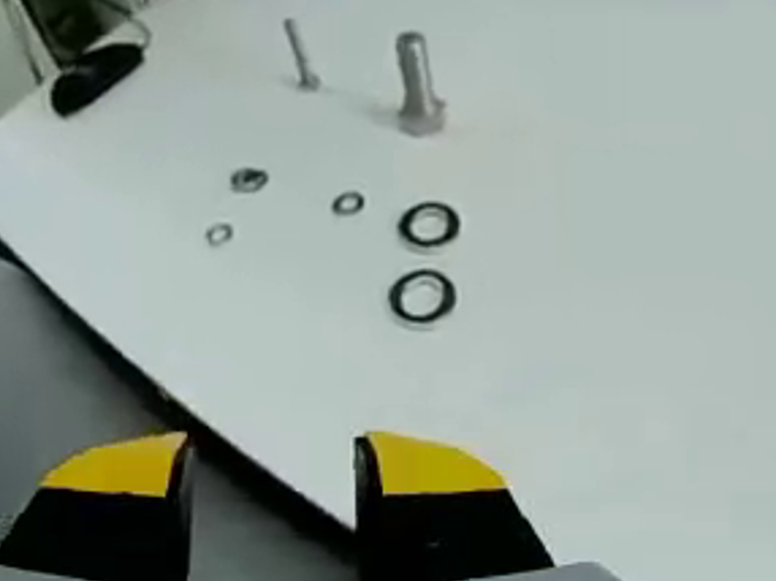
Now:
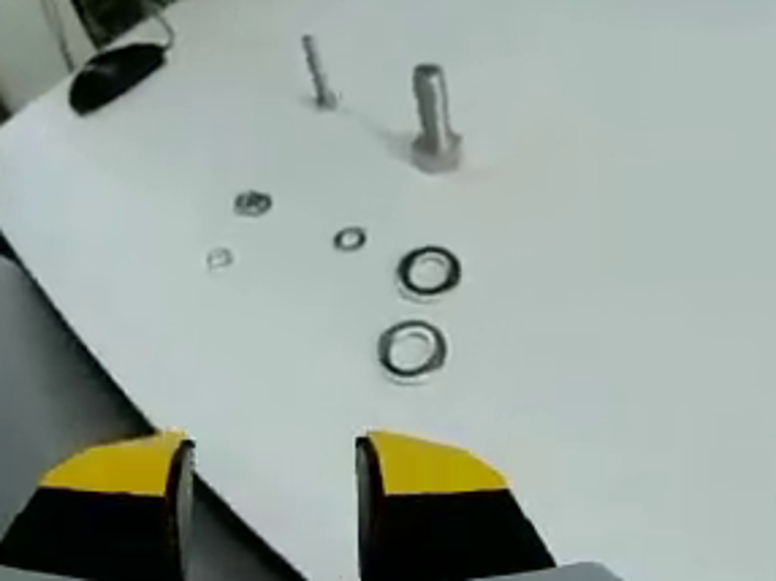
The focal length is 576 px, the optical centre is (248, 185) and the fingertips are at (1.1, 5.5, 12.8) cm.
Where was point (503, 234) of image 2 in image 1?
[494, 187]
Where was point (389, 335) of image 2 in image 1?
[398, 285]
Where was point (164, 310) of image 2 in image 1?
[168, 288]
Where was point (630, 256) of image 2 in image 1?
[616, 197]
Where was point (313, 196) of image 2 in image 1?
[306, 169]
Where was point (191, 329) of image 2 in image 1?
[198, 303]
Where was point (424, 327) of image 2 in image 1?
[432, 275]
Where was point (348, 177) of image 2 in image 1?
[338, 148]
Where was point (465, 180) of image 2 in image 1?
[453, 139]
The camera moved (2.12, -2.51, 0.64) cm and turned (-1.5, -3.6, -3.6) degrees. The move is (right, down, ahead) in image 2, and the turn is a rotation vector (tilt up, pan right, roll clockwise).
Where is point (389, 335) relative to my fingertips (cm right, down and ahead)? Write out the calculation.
Match in image 1: (398, 285)
Lens distortion: small
With the camera's turn undone = (398, 285) rotated by (1.5, 3.6, 3.6) degrees = (430, 282)
Shift in y = 282 - 335 = -53 px
Pixels from centre = 282 - 185 = 97 px
Depth = (focal length * move down - pixels from centre * move ahead) / shift = (576 * (-2.51) - 97 * 0.64) / (-53) = (-1445.76 - 62.08) / (-53) = -1507.84 / (-53) = 28.4 cm
Right of the camera ~ 7.3 cm
Down from the camera ~ 7.8 cm
From the fingertips = (right, down, depth) - fingertips = (7.3, 7.8, 28.4) - (1.1, 5.5, 12.8) = (6.2, 2.3, 15.6) cm
Between the fingers? no
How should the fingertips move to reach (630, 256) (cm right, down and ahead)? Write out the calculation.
Match in image 1: (616, 197)
Lens distortion: too large to triangulate
Estimated depth ~ 25.9 cm
Right of the camera ~ 20.6 cm
Down from the camera ~ 3.9 cm
From the fingertips = (right, down, depth) - fingertips = (20.6, 3.9, 25.9) - (1.1, 5.5, 12.8) = (19.5, -1.6, 13.1) cm
Between the fingers? no
